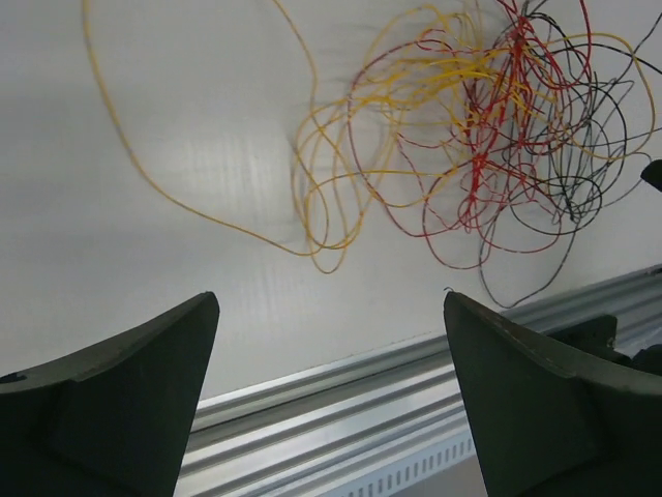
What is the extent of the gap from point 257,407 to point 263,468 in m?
0.059

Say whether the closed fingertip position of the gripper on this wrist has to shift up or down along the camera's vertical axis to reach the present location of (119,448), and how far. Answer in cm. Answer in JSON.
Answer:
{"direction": "down", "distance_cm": 2.2}

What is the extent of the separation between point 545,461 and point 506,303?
39.1cm

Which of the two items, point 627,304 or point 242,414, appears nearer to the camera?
point 242,414

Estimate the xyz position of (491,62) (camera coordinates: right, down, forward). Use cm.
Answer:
(15.6, -17.7, 35.4)

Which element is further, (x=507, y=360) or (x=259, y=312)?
(x=259, y=312)

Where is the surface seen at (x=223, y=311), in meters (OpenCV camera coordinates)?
(-0.072, 0.039, 0.302)

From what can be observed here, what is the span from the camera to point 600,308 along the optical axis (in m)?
0.522

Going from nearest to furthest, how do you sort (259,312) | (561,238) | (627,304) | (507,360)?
(507,360) < (259,312) < (561,238) < (627,304)

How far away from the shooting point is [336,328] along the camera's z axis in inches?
13.68

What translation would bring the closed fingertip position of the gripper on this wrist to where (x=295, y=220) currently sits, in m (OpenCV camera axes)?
(-0.017, -0.047, 0.160)

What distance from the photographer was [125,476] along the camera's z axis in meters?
0.086

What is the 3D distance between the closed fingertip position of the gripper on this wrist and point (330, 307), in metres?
0.192

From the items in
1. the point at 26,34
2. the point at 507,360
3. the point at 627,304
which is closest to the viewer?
the point at 507,360

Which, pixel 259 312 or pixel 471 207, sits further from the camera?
pixel 471 207

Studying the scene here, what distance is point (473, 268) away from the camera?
399mm

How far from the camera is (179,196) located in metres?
0.272

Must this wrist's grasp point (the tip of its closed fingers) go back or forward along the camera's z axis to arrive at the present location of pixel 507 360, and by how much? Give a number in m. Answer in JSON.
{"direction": "back", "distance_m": 0.056}

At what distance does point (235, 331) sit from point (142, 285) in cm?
7.6

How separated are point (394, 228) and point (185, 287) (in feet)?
0.582

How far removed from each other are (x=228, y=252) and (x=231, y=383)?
0.348 ft

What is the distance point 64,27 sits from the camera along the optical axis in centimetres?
22.8

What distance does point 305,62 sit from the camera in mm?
287

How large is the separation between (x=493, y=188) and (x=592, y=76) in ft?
0.570

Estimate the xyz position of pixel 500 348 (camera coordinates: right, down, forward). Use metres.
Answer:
(0.045, 0.022, 0.098)

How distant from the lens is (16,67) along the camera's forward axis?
223 millimetres

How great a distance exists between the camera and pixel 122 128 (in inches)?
9.82
